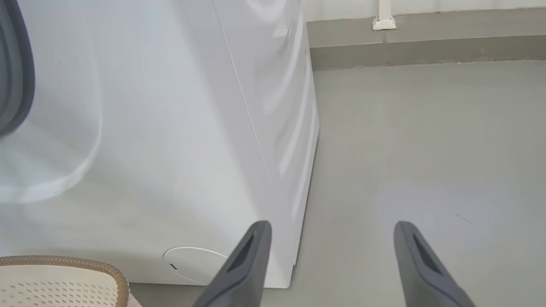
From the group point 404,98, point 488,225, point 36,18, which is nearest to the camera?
point 36,18

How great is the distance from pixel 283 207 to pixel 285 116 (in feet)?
0.404

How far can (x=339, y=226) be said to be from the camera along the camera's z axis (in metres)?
0.510

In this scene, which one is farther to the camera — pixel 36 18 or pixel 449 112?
pixel 449 112

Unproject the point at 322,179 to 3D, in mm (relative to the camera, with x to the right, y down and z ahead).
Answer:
(97, 51, 605)

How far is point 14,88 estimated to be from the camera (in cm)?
30.3

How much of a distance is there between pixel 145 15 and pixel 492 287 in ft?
1.608

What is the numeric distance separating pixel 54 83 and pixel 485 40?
0.936 meters

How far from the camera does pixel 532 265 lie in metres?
0.376

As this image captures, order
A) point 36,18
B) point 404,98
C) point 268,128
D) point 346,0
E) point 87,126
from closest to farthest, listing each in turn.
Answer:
point 36,18, point 87,126, point 268,128, point 404,98, point 346,0

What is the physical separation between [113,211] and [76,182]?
0.049 meters

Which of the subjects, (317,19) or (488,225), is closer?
(488,225)

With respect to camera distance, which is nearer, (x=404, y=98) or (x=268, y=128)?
(x=268, y=128)

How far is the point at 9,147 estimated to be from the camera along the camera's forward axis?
0.363 meters

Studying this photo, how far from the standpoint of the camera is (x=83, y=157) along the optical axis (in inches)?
12.96

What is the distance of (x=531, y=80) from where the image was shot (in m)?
0.705

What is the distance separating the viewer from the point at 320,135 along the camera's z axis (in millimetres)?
712

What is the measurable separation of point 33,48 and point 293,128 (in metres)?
0.298

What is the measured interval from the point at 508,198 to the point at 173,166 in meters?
0.522

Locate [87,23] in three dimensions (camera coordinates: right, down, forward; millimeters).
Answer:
(-121, -85, 228)

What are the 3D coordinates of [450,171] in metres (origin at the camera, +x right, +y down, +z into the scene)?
(0.335, 0.033, 0.543)

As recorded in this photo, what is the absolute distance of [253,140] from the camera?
314 mm

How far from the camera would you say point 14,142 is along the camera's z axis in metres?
0.357
